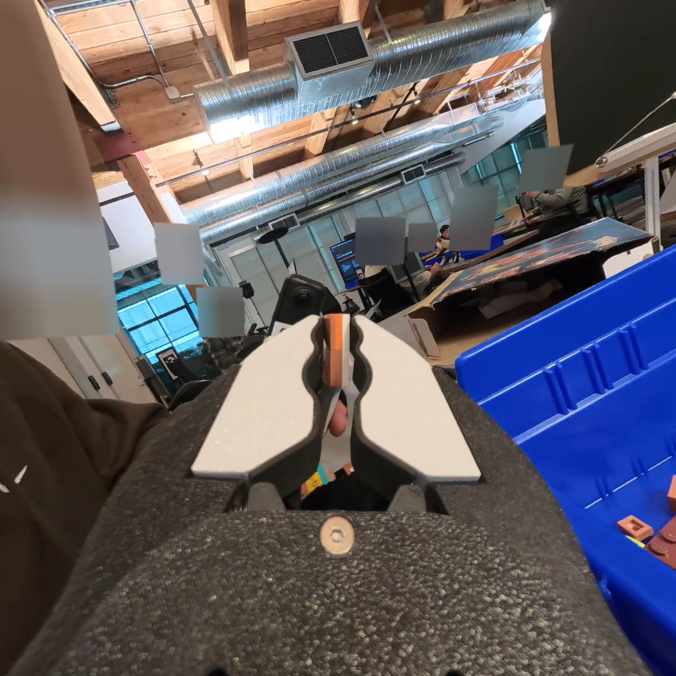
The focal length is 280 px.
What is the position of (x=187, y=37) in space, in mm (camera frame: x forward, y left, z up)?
(2472, 1309, 2620)

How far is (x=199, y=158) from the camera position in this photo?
4083 millimetres

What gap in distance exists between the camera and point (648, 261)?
0.151m

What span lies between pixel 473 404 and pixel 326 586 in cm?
6.0

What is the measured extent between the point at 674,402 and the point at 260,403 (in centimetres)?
21.6

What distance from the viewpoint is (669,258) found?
15.2 centimetres

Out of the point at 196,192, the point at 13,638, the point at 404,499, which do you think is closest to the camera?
the point at 404,499

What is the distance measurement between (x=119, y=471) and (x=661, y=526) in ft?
1.445

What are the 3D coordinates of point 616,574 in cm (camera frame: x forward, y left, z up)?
(8.3, -8.1, -6.9)

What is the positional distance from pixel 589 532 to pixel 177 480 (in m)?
0.129

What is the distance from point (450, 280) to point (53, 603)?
623 millimetres

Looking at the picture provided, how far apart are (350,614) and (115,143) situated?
12.352 feet

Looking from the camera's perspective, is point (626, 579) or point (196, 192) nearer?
point (626, 579)

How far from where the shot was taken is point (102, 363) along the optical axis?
3.081m

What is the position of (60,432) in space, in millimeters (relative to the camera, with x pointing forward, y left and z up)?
(278, 273, -93)

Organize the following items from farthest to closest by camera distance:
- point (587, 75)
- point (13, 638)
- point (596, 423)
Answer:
point (587, 75), point (13, 638), point (596, 423)

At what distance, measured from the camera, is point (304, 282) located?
28.5 centimetres

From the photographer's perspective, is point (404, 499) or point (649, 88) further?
point (649, 88)

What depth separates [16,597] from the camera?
0.190 meters

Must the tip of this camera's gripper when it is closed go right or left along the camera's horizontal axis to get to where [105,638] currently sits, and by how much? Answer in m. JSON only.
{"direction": "left", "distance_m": 0.031}

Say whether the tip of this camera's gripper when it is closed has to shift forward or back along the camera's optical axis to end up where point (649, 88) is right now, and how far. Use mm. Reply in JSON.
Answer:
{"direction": "forward", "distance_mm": 166}

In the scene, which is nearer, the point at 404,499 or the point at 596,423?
the point at 404,499

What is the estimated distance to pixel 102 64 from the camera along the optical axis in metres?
2.387

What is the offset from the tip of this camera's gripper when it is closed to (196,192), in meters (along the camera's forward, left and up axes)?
(4.767, 2.453, 2.506)

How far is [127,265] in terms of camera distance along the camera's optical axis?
391.8 cm

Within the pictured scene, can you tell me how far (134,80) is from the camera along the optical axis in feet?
8.326

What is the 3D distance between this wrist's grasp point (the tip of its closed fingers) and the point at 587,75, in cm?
50.2
